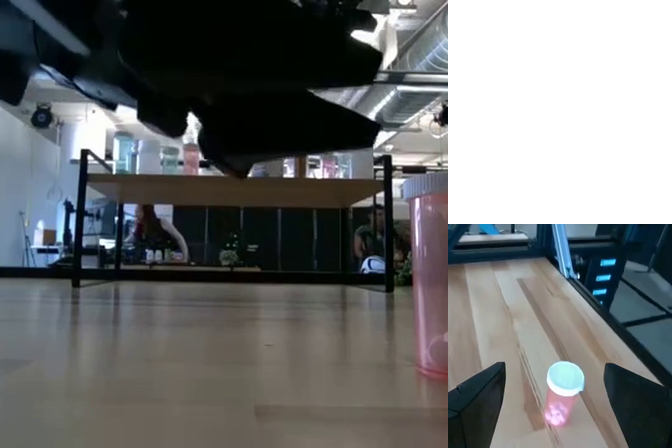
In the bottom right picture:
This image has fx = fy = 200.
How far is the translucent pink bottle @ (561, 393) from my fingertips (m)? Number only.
0.037
